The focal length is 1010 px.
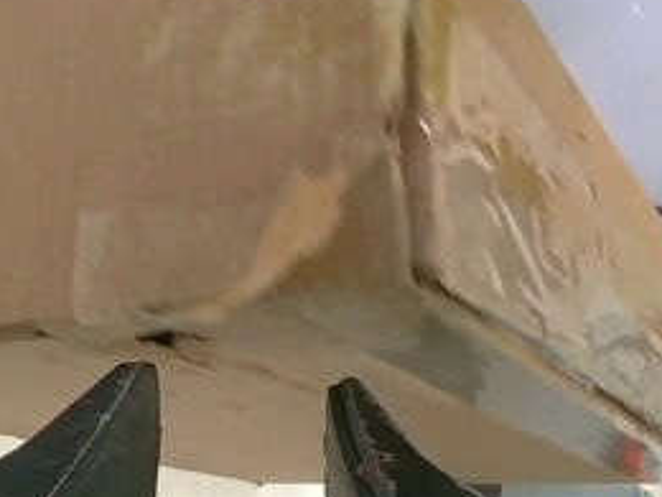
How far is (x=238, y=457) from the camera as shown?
0.33m

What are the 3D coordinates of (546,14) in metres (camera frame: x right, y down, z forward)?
(0.180, -0.197, 0.861)

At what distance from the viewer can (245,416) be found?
234mm

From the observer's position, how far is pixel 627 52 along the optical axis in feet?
2.83

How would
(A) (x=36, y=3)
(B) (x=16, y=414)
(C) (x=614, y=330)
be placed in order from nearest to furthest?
(A) (x=36, y=3) < (C) (x=614, y=330) < (B) (x=16, y=414)

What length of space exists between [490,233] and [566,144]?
4.9cm

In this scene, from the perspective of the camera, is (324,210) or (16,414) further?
(16,414)

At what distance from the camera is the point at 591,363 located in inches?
6.89

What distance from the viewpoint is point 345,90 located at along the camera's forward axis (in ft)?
0.42

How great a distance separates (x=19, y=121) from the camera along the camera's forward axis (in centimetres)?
15.5

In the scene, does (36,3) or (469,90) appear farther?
(36,3)

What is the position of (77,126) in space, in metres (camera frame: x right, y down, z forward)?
(-0.038, -0.018, 0.148)

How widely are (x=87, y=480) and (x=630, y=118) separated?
86.3cm

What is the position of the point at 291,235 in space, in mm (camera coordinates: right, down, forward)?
(-5, -2, 126)

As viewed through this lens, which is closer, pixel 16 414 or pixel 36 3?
pixel 36 3

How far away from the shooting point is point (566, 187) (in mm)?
175

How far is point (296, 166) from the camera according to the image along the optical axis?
12.8 cm

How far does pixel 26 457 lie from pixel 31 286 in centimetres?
4.6

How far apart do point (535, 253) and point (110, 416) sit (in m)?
0.07

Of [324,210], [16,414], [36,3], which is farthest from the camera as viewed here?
[16,414]

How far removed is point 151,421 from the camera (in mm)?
140

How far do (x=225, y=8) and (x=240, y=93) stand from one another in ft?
0.05
